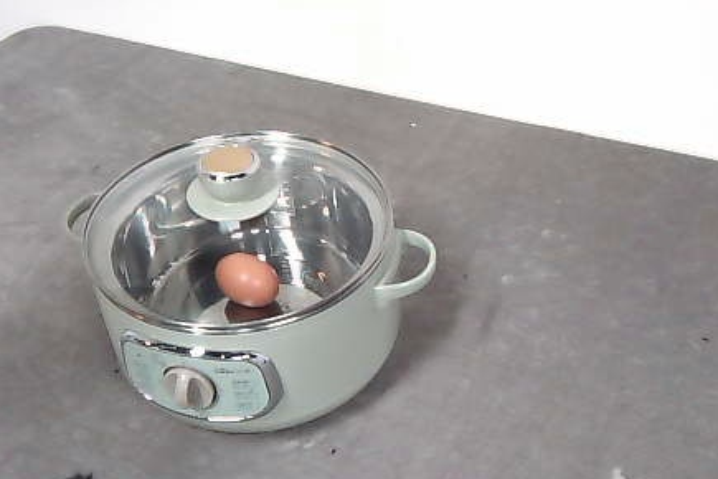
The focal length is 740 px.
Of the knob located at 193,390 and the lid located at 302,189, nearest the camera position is the knob.
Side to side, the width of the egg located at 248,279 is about 2 inches.
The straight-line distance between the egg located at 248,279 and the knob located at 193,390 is 5 inches.
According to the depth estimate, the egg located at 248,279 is 24 inches from the camera.
